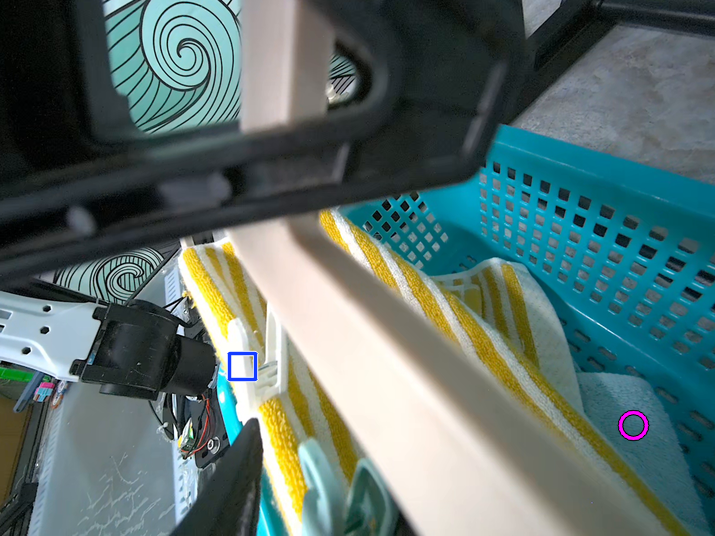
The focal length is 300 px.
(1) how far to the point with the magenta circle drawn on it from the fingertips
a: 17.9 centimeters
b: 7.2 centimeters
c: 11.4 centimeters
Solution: a
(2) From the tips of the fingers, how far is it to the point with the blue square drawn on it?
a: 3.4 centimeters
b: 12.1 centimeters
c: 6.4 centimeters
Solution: a
